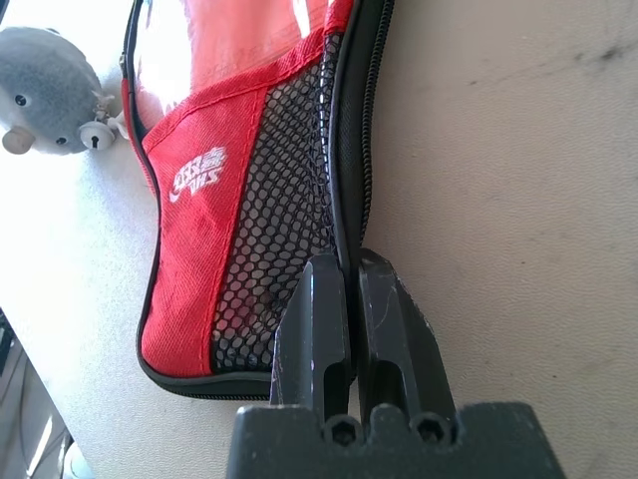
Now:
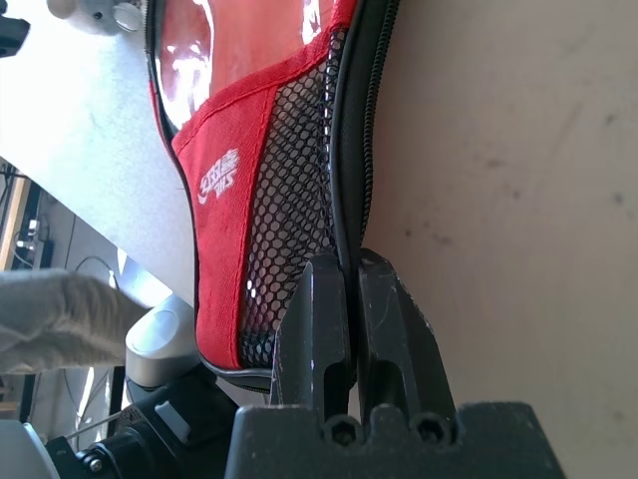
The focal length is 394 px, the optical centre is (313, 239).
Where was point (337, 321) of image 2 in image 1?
on the gripper
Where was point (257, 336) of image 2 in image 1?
moved
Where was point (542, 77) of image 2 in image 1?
[549, 413]
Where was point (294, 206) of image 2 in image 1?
moved
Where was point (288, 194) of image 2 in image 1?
moved
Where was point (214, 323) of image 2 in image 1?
moved
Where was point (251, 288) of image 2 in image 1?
moved
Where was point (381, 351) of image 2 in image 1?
on the gripper
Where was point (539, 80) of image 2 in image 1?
[545, 416]
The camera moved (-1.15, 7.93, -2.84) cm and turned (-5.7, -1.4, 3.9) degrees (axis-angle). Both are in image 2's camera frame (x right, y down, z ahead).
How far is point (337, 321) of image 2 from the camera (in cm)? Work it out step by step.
In image 1: it moves with the camera, so can't triangulate
Estimated depth ≈ 8.9 cm
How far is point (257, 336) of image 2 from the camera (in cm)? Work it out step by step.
In image 1: it moved, so can't triangulate
Estimated depth ≈ 13.9 cm
